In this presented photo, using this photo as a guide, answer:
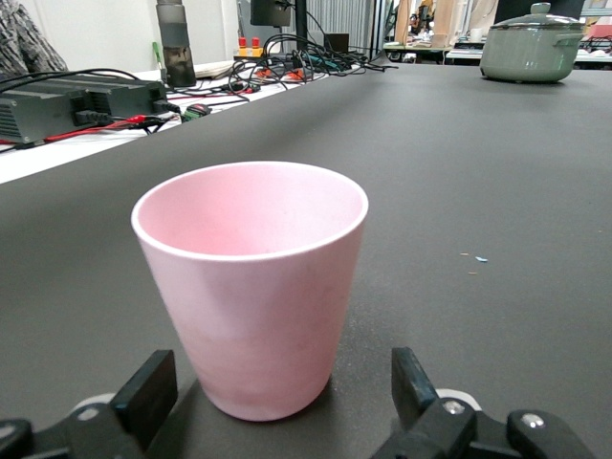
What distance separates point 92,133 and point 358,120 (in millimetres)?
409

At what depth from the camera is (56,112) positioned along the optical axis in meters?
0.513

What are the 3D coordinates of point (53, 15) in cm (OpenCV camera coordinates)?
(-137.7, -117.2, 198.1)

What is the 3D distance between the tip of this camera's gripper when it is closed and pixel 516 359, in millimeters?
105

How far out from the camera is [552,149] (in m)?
0.464

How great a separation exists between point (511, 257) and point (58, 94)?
23.65 inches

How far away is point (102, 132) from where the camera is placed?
0.553 meters

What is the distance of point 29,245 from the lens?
0.256 m

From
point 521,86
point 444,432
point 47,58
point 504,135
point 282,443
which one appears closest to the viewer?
point 444,432

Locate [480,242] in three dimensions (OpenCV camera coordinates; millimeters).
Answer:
(121, 6, 261)

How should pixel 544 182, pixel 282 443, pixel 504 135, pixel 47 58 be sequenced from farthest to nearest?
1. pixel 47 58
2. pixel 504 135
3. pixel 544 182
4. pixel 282 443

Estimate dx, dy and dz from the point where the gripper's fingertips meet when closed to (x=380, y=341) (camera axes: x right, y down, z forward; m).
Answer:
(0.044, -0.010, 0.013)

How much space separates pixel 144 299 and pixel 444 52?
119.97 inches

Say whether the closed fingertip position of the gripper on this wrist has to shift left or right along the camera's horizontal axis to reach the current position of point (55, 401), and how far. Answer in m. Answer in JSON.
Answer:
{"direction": "left", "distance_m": 0.092}

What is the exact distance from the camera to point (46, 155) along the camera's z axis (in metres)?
0.460

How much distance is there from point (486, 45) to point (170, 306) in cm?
127.5

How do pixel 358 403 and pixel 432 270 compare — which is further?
pixel 432 270

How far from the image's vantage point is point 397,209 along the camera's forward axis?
12.07 inches

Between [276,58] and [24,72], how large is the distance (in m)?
0.892

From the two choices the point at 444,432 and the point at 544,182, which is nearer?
the point at 444,432

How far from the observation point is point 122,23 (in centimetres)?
236.2

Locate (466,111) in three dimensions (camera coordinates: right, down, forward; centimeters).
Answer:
(28.7, -22.3, 67.2)

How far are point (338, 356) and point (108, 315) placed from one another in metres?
0.122

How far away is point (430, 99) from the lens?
776 millimetres

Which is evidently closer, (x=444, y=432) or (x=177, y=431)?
(x=444, y=432)

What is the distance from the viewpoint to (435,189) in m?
0.345

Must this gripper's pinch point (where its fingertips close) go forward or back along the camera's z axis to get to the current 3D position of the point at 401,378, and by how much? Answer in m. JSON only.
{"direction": "back", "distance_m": 0.029}
